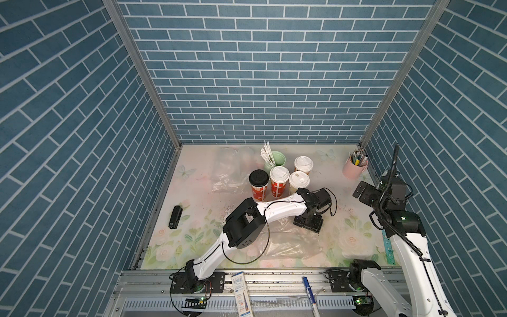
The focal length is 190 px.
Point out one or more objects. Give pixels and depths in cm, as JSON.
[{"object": "pencils in bucket", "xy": [359, 157], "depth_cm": 96.6}]
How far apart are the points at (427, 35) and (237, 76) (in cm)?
80.5
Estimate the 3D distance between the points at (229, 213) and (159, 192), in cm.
42.9
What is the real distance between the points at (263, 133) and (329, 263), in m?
0.77
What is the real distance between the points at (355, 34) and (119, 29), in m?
0.94
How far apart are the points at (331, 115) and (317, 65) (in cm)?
32.1
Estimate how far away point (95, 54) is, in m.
0.65
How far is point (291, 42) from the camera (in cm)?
81.7
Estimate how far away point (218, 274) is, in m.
0.77
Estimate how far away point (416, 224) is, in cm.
48.8
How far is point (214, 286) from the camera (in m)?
0.74
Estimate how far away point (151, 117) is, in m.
0.99
